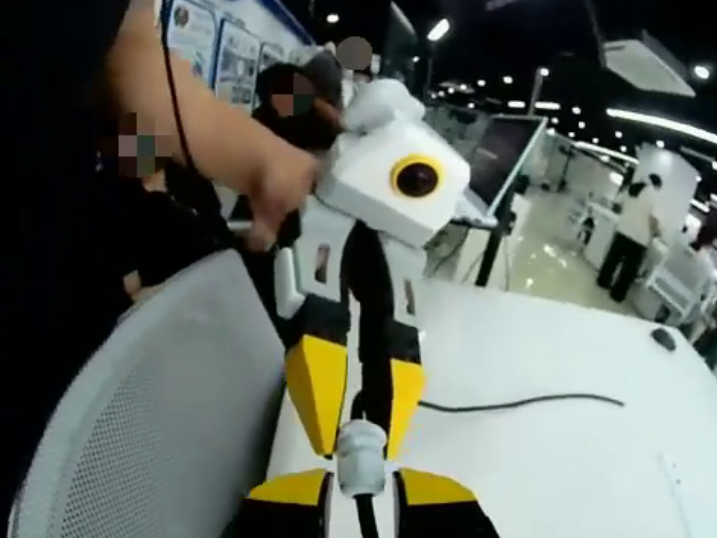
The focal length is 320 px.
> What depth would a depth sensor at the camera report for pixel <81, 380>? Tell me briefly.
I'd say 14.9 cm.
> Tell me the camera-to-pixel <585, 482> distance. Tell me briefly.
Approximately 25.5 cm.
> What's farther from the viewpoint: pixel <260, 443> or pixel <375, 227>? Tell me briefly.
Pixel <260, 443> lies farther out.
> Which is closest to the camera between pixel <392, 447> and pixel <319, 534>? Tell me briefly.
Pixel <319, 534> is closest.
